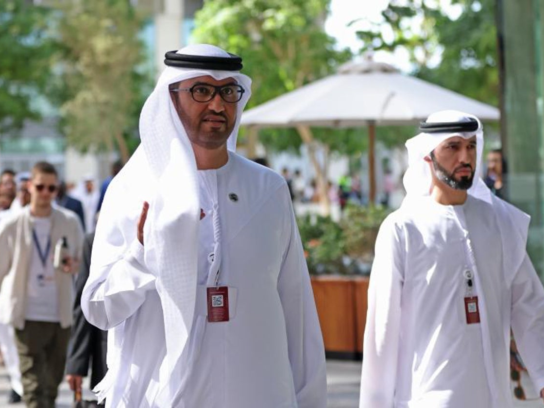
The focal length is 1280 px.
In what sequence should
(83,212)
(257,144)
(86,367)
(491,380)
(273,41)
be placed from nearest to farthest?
(491,380), (86,367), (83,212), (273,41), (257,144)

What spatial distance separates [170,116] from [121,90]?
4470 cm

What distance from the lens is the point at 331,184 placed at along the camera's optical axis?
55.3 metres

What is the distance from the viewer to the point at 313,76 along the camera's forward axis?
35.0 meters

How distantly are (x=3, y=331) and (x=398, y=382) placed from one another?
17.2ft

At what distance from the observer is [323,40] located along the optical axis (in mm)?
34475

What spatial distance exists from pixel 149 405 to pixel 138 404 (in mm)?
53

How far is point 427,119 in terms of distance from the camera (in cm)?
621

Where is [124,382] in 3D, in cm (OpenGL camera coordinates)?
(-46, -56, -404)

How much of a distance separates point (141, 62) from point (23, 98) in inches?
373

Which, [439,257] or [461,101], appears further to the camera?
[461,101]

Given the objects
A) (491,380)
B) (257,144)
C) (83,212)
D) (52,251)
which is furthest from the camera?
(257,144)

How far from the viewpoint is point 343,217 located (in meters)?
14.5

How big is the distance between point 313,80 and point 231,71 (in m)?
31.4

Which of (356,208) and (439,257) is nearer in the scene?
(439,257)

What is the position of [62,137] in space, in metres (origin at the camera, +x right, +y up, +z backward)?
(-9.84, 3.12, -60.27)

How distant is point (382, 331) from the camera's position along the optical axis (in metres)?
5.54

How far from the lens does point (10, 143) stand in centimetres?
7131

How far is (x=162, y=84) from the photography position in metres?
4.18

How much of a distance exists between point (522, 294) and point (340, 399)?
16.2ft

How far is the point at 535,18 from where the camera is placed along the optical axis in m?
11.2

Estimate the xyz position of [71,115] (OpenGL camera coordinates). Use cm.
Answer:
(-752, 330, -4797)

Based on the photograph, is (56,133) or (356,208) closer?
(356,208)
